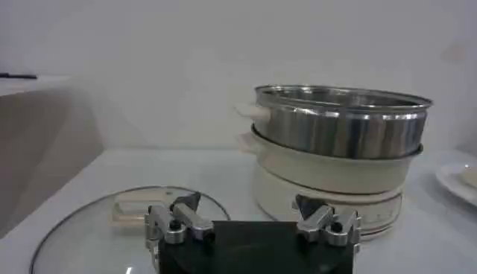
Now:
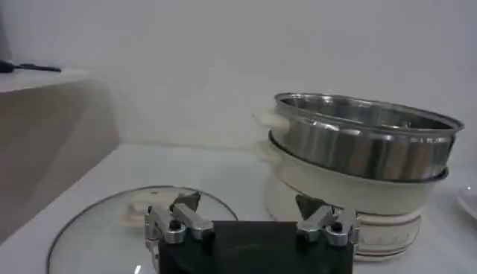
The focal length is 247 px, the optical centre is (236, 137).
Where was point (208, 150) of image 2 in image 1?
[195, 149]
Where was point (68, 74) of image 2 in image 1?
[44, 81]
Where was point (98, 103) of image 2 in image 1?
[78, 110]
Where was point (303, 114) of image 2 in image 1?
[283, 101]
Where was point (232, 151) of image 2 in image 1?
[219, 149]
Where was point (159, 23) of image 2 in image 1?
[136, 24]
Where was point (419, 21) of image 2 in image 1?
[389, 10]
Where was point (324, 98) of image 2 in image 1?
[304, 89]
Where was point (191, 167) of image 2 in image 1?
[178, 167]
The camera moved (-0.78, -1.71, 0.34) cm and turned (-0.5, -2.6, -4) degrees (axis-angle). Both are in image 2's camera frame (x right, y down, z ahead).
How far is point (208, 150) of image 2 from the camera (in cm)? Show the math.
Match in image 1: (195, 149)
Lens distortion: small
With the camera's turn undone = (195, 149) rotated by (0.5, 2.6, 4) degrees = (206, 144)
Parallax in y = 144 - 150 = -6 px, too small to triangulate
Estimated depth ≈ 77.1 cm
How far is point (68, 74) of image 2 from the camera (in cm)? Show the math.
Match in image 1: (44, 81)
Lens distortion: small
With the camera's turn undone = (44, 81) rotated by (0.5, 2.6, 4) degrees = (65, 68)
Parallax in y = 68 - 74 = -6 px, too small to triangulate
Estimated depth ≈ 60.8 cm
